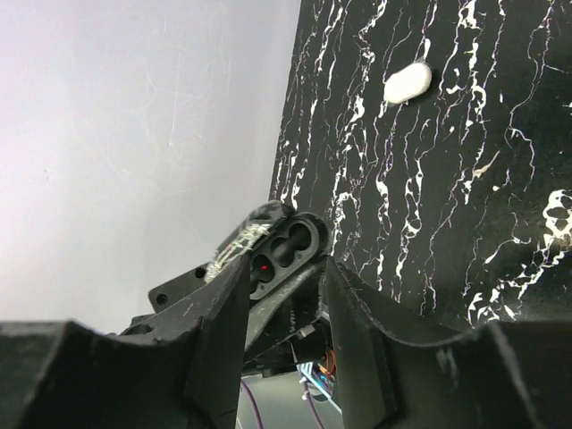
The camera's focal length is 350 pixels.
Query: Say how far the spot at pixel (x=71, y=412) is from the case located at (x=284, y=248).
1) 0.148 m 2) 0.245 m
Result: 1)
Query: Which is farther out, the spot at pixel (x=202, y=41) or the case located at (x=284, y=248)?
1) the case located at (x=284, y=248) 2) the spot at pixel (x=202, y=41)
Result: 2)
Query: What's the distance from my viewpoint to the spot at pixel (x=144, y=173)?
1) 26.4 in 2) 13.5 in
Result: 1)
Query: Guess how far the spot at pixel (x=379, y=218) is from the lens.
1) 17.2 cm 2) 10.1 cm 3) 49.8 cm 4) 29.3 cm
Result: 3)
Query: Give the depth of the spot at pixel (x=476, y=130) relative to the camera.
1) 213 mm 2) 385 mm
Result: 2)
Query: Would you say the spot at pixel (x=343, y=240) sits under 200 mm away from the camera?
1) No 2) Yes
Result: 1)
